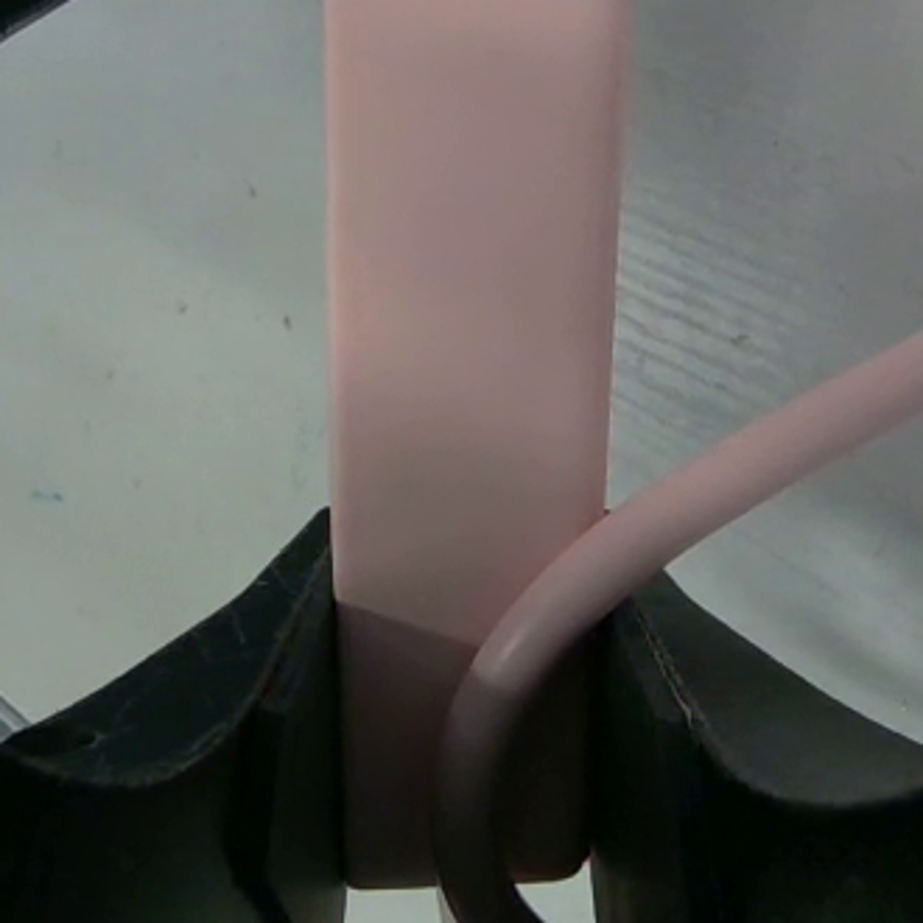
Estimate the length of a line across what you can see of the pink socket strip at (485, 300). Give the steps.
Actual size ≈ 2.6 cm
Opposite edges: (331, 300), (611, 300)
Apparent size = 611 - 331 = 280 px
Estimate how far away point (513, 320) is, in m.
0.102
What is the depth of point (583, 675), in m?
0.110
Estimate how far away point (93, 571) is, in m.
0.332
